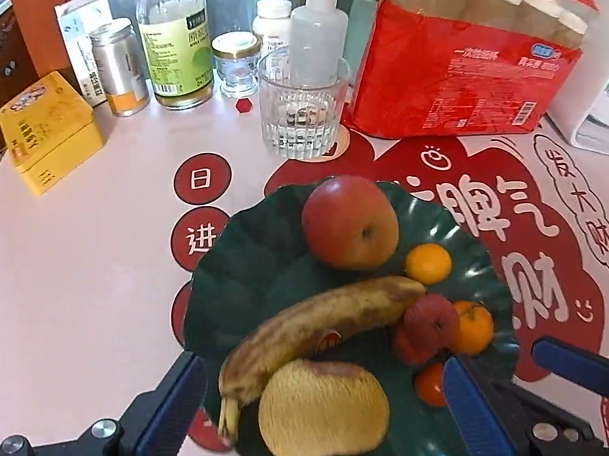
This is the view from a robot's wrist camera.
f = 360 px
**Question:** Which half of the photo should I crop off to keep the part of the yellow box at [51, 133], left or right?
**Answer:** Right

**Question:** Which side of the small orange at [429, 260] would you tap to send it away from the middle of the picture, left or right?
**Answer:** Left

